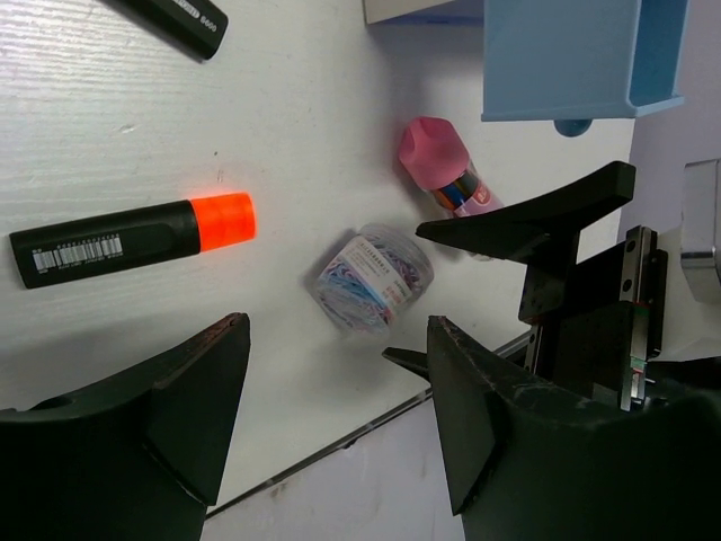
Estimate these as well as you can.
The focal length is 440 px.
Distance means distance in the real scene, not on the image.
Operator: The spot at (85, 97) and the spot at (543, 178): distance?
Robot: About 43.5 centimetres, straight-line.
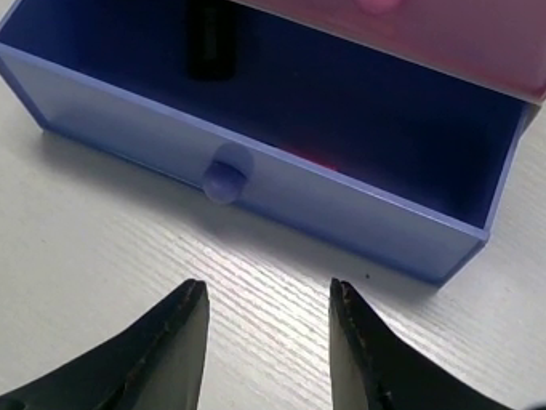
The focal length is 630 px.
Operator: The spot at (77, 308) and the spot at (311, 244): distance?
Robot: About 11.7 centimetres, straight-line.
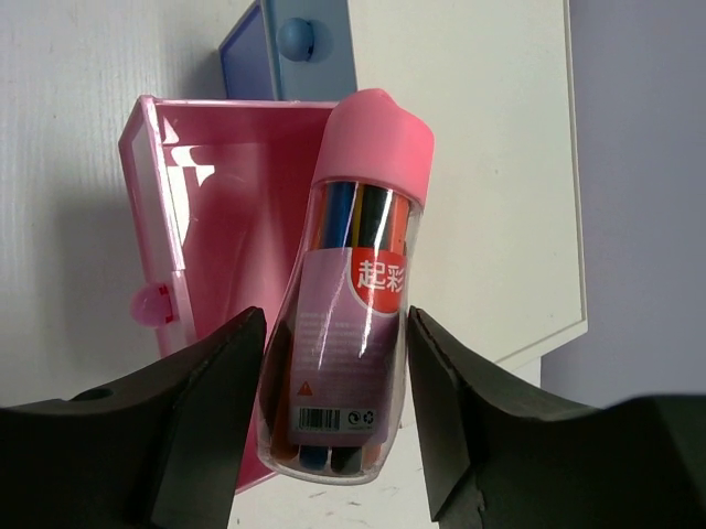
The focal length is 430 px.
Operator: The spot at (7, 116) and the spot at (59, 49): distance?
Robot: About 5.0 centimetres, straight-line.
